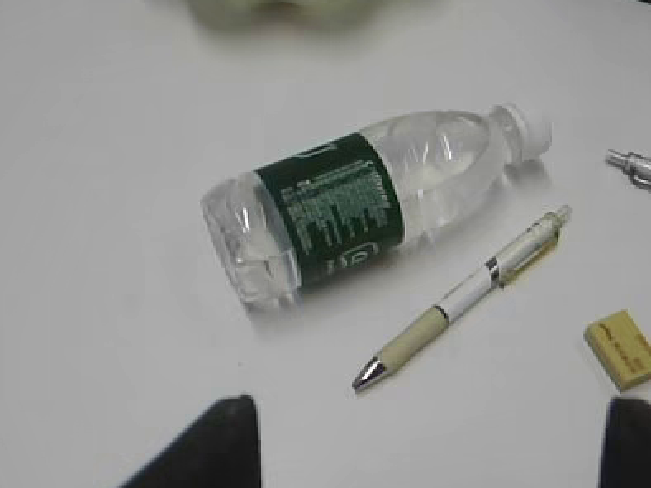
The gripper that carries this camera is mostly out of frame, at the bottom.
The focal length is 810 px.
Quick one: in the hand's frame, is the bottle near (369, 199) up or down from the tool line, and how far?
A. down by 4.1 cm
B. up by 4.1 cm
A.
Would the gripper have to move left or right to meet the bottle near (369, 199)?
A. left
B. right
A.
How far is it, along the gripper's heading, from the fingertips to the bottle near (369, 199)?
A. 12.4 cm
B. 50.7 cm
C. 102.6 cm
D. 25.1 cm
D.
